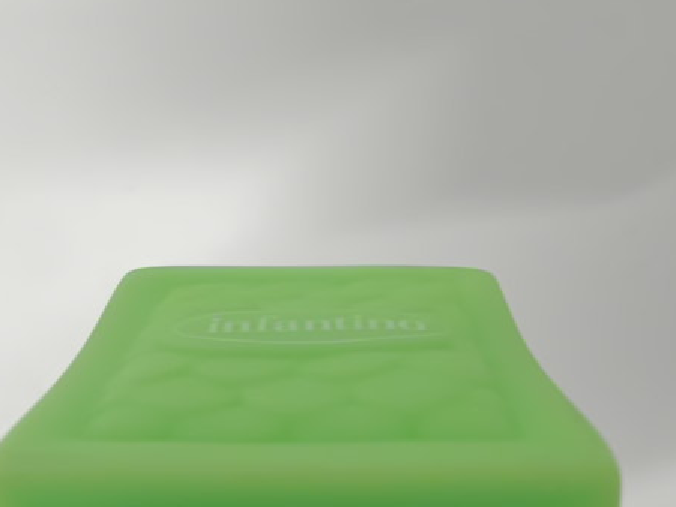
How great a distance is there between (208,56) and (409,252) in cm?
8.0

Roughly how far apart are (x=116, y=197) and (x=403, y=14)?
96 millimetres

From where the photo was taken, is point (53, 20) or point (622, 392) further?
point (622, 392)

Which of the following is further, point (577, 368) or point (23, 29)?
point (577, 368)

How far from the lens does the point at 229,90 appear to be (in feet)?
0.69

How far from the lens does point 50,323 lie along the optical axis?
0.23 metres

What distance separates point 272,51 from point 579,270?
10.9 cm

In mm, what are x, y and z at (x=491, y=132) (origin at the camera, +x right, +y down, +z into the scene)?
(43, -34, 214)

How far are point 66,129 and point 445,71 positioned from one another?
0.350 ft

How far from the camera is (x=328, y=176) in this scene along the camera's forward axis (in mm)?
217

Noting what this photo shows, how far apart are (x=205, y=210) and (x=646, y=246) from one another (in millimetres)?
128

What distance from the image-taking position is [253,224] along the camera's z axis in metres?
0.22

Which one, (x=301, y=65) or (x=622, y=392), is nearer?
(x=301, y=65)

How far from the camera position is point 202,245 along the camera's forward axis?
223mm

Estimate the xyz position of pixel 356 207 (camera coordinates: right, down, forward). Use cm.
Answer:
(0.5, -1.3, 22.0)

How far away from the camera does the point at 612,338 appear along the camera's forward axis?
23.2 cm

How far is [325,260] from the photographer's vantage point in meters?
0.23

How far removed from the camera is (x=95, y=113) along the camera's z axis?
0.696ft

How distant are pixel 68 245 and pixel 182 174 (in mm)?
41

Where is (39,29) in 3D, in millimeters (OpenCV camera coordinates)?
(-81, -61, 206)

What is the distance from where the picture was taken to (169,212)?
22.1 centimetres
